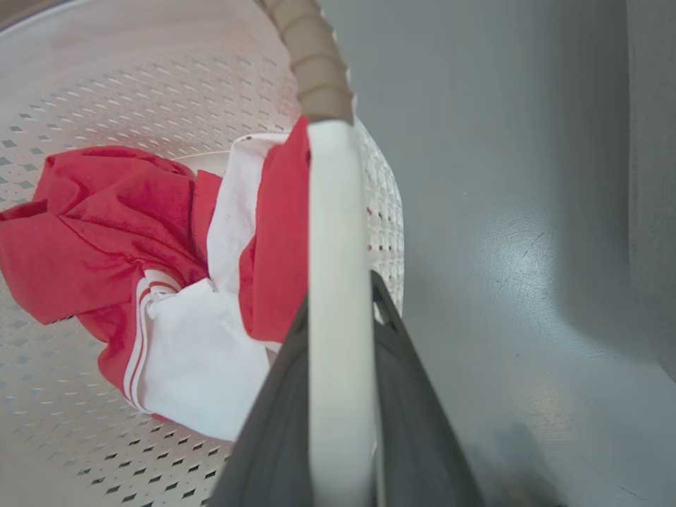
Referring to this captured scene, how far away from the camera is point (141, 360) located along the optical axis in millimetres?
174

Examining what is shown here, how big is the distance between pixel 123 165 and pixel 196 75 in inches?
2.82

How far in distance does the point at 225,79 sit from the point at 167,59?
0.088 feet

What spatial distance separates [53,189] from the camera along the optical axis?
18.9 centimetres

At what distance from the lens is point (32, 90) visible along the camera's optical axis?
15.9 cm

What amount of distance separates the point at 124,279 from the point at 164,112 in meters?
0.095

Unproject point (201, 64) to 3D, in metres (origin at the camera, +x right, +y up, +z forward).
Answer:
(-0.065, 0.090, 0.159)

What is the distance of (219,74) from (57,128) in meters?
0.102

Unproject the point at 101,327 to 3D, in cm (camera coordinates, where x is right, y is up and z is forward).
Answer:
(-13.1, -4.1, 18.7)

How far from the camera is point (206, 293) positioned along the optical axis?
16.8cm

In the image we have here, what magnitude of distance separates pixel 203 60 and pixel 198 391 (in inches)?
6.38

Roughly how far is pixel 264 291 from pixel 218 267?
0.145 feet

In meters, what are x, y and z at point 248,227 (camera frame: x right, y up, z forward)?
(-0.044, 0.013, 0.169)

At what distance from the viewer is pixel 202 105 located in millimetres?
186

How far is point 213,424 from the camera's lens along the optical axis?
17.6cm

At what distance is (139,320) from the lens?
0.174m

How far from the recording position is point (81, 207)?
183 mm

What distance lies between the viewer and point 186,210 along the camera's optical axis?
0.200 metres
